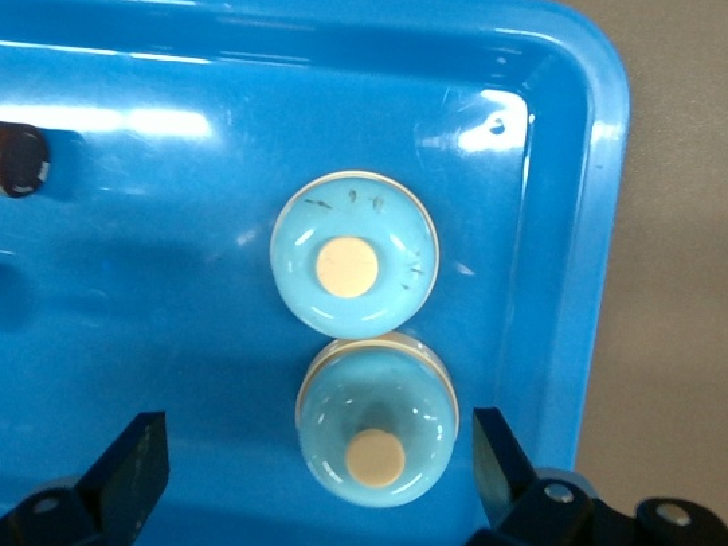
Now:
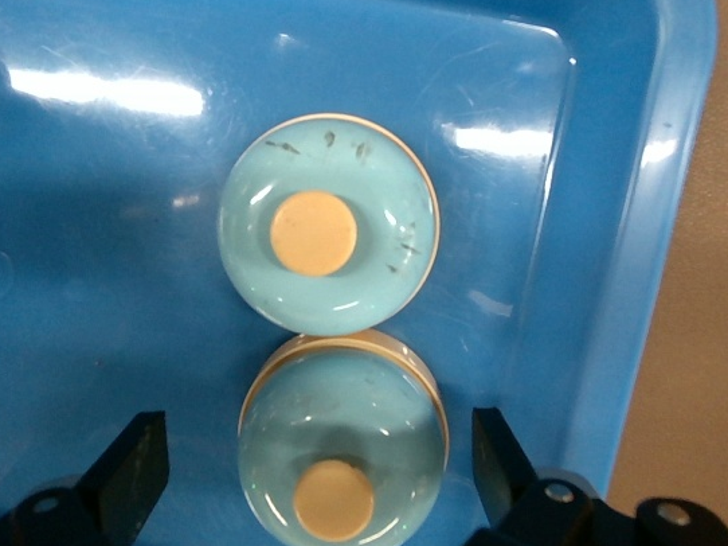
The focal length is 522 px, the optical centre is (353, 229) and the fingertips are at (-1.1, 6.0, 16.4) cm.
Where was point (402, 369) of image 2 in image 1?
[418, 360]
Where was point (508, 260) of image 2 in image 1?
[495, 269]
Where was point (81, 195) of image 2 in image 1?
[160, 243]
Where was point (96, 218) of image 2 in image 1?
[172, 260]
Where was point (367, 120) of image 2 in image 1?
[378, 173]
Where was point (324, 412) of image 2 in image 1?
[362, 396]
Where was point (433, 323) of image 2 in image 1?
[439, 321]
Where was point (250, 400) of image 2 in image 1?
[304, 391]
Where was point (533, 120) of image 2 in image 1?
[505, 161]
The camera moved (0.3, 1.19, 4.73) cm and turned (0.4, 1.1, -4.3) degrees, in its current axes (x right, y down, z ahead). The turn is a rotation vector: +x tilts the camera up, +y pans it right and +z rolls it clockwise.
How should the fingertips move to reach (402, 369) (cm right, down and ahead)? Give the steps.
In image 1: (418, 360)
Lens distortion: small
With the camera's turn undone = (418, 360) rotated by (-0.4, -1.1, 4.3) degrees = (398, 368)
Parallax in x = 398 - 402 = -4 px, too small to triangulate
Estimated depth ≈ 14.6 cm
Right of the camera = (x - centre x) * depth / focal length = (402 - 353) * 14.6 / 522 = 1.4 cm
Down from the camera = (y - centre y) * depth / focal length = (369 - 229) * 14.6 / 522 = 3.9 cm
From the fingertips = (right, down, depth) - fingertips = (1.4, 3.9, 14.6) - (-1.1, 6.0, 16.4) = (2.5, -2.1, -1.8) cm
Between the fingers? no
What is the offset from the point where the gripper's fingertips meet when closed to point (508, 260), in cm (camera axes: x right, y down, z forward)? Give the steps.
In image 1: (495, 269)
Lens distortion: small
With the camera's turn undone = (495, 269) rotated by (-0.4, -1.1, 4.3) degrees = (481, 283)
Parallax in x = 481 - 508 = -27 px
Pixels from centre = 481 - 353 = 128 px
Depth = (focal length * move right - pixels from centre * move ahead) / parallax = (522 * 0.3 - 128 * 4.73) / (-27) = (156.6 - 605.44) / (-27) = -448.84 / (-27) = 16.6 cm
Right of the camera = (x - centre x) * depth / focal length = (508 - 353) * 16.6 / 522 = 4.9 cm
Down from the camera = (y - centre y) * depth / focal length = (260 - 229) * 16.6 / 522 = 1.0 cm
From the fingertips = (right, down, depth) - fingertips = (4.9, 1.0, 16.6) - (-1.1, 6.0, 16.4) = (6.0, -5.0, 0.2) cm
Between the fingers? no
